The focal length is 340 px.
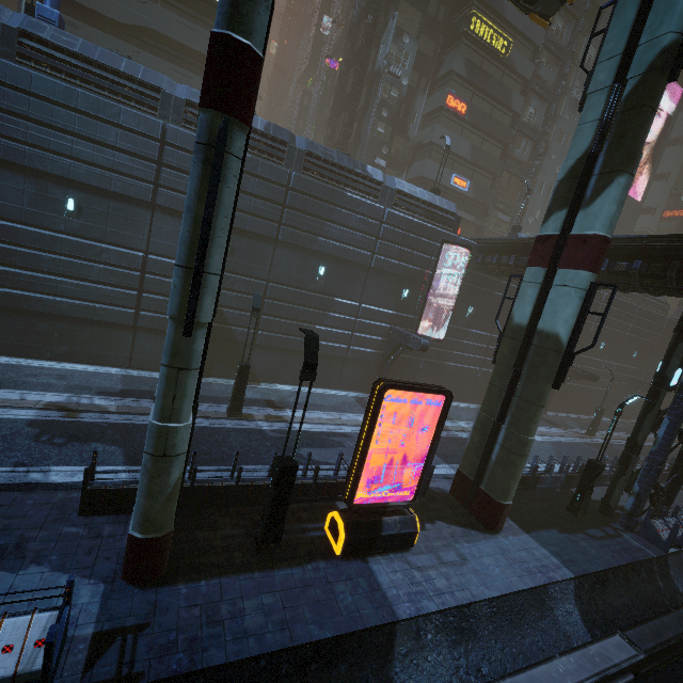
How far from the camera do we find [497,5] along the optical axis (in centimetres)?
3014

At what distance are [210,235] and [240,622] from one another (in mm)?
7535

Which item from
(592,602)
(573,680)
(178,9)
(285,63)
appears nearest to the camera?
(573,680)

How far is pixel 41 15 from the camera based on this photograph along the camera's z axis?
14.0m

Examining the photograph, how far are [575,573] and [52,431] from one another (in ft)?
57.3

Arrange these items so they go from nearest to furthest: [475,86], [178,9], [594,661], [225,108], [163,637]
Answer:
[225,108] → [163,637] → [594,661] → [178,9] → [475,86]

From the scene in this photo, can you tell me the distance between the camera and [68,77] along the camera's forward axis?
563 inches

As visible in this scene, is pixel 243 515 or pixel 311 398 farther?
pixel 311 398

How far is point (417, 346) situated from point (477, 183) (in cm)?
2358

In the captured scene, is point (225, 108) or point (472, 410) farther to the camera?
point (472, 410)

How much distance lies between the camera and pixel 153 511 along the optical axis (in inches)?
265

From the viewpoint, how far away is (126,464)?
10523 millimetres

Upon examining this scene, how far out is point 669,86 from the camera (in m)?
46.3

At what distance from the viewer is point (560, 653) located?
838 centimetres

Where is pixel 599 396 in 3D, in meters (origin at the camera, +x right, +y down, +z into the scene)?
(26.77, 5.71, 35.47)

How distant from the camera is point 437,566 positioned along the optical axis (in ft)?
31.7

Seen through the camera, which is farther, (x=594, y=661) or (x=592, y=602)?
(x=592, y=602)

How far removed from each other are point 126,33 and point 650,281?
35.2 metres

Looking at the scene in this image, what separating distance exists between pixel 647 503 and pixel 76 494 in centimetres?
2467

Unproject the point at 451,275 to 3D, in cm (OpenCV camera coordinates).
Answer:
(773, -459, 2389)

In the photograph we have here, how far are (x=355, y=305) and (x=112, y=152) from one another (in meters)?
14.1

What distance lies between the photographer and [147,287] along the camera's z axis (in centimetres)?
1686

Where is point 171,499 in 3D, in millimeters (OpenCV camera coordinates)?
(-3431, 3194, 6883)
